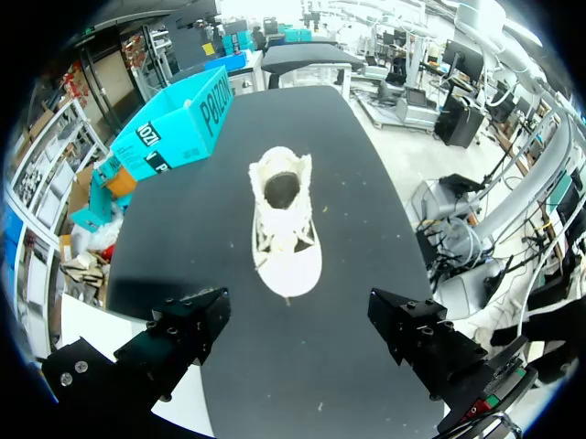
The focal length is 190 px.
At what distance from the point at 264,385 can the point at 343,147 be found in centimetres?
49.0

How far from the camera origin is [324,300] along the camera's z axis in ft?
0.863

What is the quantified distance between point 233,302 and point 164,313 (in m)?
0.225

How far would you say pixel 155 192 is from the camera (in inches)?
15.39

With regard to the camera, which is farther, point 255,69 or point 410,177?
point 410,177

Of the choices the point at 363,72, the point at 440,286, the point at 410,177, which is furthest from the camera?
the point at 363,72

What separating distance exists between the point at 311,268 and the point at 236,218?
0.173 m

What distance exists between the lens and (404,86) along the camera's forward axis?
4.852 ft

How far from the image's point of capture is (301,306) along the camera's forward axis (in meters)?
0.261

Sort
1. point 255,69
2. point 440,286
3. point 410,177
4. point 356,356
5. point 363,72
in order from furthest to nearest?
point 363,72 → point 410,177 → point 255,69 → point 440,286 → point 356,356

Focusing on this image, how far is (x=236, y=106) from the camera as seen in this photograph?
0.568m

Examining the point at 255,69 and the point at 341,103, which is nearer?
the point at 341,103

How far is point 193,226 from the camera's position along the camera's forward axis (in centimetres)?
33.6

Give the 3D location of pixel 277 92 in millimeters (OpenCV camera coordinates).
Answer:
(-77, -500, 607)

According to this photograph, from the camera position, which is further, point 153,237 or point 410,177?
point 410,177

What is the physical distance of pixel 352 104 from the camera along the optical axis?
188.9 centimetres

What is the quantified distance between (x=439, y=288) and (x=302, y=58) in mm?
1653

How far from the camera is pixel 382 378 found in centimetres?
19.6

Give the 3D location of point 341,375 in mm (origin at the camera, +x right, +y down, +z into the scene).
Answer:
(61, 211, 206)

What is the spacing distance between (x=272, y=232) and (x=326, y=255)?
4.03 inches

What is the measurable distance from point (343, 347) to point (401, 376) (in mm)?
112

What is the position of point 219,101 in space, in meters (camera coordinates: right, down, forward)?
(-0.246, -0.383, 0.478)

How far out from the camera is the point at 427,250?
0.903 m
